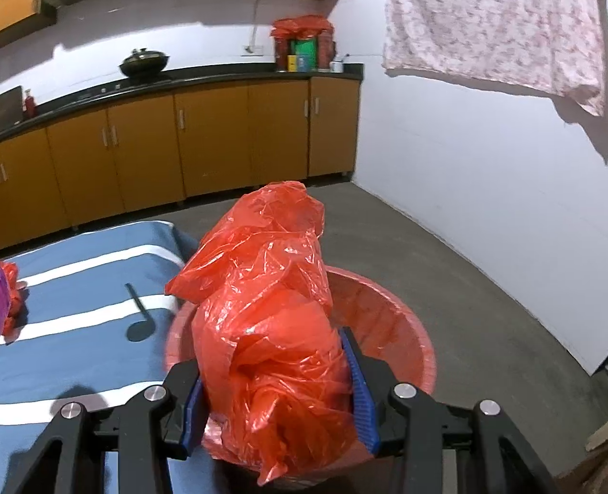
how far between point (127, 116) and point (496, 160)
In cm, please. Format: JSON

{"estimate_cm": 179.6}

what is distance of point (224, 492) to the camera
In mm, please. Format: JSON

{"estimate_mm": 169}

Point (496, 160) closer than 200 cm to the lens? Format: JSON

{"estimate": true}

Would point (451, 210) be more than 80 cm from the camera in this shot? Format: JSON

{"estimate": true}

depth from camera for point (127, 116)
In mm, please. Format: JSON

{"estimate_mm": 1251}

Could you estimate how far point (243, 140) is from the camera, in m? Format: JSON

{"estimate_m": 1.628}

